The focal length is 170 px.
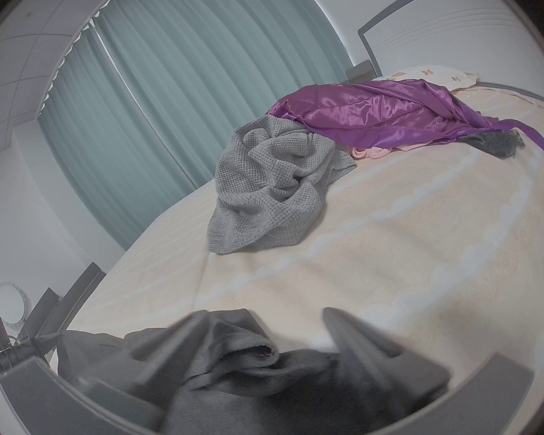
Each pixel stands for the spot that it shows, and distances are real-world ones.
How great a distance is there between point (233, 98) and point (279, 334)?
1.465 m

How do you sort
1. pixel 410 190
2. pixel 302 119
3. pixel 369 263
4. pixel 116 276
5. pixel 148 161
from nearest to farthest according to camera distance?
pixel 369 263 < pixel 410 190 < pixel 302 119 < pixel 116 276 < pixel 148 161

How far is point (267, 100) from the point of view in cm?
114.5

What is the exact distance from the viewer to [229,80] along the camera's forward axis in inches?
41.29

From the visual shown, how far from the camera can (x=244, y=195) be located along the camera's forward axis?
0.160 metres

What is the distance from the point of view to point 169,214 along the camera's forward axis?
34.43 inches

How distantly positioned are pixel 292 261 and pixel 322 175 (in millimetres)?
117

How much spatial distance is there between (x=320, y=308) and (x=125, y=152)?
1982 mm

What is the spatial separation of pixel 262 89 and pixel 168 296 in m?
1.421

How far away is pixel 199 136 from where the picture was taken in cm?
125.3

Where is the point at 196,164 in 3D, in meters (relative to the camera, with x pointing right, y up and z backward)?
(-0.669, 0.478, -1.370)

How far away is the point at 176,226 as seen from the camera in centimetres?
48.4

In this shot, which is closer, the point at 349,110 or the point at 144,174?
the point at 349,110

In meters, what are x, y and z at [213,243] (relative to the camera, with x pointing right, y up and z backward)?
(-0.075, -0.033, -0.207)

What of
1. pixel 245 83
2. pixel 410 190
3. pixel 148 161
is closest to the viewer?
pixel 410 190

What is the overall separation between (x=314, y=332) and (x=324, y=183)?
16.9 cm

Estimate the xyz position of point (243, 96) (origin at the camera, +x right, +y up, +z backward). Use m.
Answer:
(-0.207, 0.934, -1.121)

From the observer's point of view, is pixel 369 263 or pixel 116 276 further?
pixel 116 276

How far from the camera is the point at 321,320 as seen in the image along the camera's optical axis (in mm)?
88

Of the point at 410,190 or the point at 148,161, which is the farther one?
the point at 148,161

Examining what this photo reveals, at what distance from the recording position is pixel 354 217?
0.481ft

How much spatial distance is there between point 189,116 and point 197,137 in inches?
7.64

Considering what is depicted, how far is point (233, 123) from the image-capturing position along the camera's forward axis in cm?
122.2
